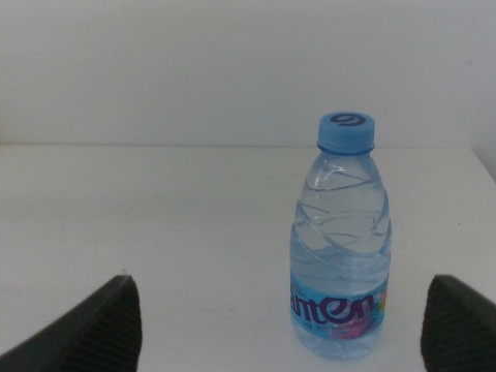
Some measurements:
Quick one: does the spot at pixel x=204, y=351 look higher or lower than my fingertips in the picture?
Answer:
In the picture, the spot at pixel x=204, y=351 appears lower than the fingertips.
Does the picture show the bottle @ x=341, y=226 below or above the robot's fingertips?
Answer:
In the picture, the bottle @ x=341, y=226 is above the robot's fingertips.
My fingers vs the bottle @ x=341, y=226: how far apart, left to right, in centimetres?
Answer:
I'd say 4.0 cm to the right.
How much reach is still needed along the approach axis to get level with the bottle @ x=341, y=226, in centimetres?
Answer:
13.9 cm ahead.
